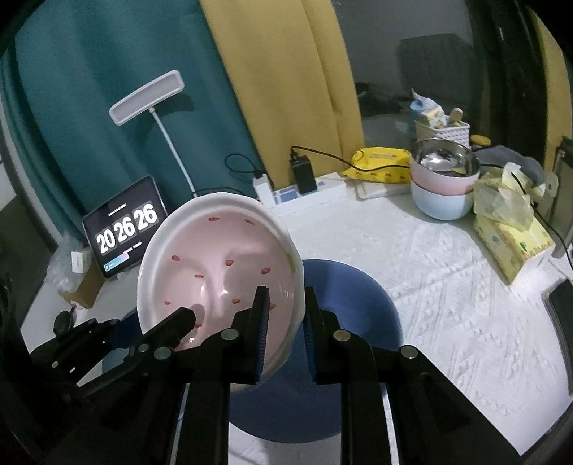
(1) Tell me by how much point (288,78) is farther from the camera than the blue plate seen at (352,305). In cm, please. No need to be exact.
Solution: 13 centimetres
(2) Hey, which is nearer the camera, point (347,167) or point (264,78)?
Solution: Point (264,78)
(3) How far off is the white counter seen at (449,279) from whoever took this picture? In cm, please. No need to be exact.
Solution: 23 centimetres
